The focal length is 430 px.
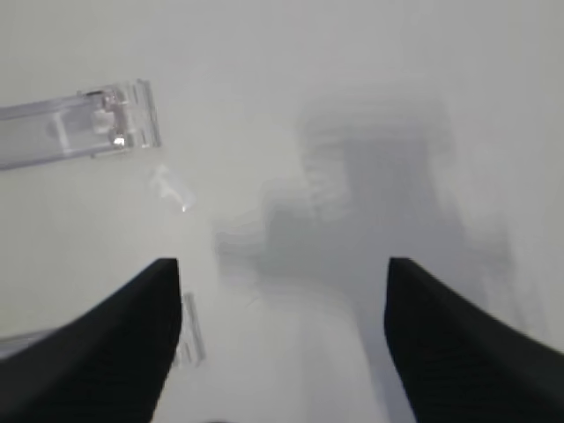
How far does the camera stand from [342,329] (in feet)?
0.808

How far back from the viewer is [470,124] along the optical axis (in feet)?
0.819

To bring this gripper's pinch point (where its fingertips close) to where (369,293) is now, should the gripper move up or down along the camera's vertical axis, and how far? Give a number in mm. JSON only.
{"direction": "down", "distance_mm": 29}

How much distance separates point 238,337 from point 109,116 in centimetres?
14.2

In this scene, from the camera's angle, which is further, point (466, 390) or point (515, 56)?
point (515, 56)

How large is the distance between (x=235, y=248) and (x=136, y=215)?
2.29 inches

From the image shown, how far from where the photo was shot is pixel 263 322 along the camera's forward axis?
9.61 inches

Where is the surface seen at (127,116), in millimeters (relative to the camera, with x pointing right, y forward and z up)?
(-87, 240, 45)

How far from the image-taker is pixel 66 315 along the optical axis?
239 millimetres

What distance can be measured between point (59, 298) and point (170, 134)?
109 millimetres

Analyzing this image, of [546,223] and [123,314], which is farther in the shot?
[546,223]

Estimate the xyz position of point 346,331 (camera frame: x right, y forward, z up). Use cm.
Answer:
(3.5, 24.6, -7.7)

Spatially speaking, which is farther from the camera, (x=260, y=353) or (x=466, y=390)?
(x=260, y=353)

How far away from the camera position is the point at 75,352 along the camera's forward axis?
0.073 metres

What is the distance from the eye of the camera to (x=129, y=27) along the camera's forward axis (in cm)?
24.0

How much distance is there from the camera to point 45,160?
23.8 centimetres

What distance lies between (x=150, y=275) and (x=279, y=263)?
14.4cm

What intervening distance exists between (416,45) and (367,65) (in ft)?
0.101

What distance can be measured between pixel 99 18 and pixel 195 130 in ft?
0.263

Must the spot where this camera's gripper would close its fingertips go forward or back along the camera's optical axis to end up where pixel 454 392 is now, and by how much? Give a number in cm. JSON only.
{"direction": "back", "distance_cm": 4.3}

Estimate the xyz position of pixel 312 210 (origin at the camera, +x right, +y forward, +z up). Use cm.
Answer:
(1.6, 24.6, -0.7)

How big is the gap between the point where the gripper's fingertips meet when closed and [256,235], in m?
0.123

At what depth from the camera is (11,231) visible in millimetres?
238

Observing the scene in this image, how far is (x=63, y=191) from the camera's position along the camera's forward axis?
23.9cm

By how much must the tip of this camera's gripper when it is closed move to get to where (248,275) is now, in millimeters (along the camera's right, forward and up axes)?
(-20, 121, -19)
